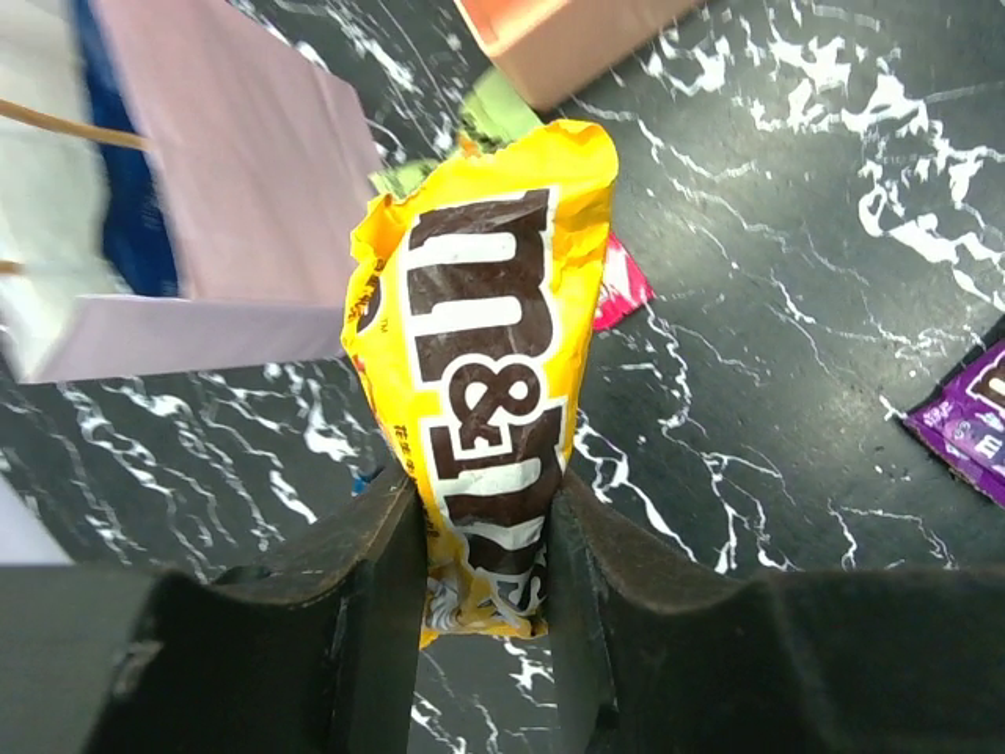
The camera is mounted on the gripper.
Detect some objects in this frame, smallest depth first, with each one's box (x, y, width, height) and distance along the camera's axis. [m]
pink cardboard box: [455, 0, 249, 112]; 0.285 m
purple candy wrapper: [904, 339, 101, 168]; 0.287 m
red candy packet: [594, 234, 61, 97]; 0.328 m

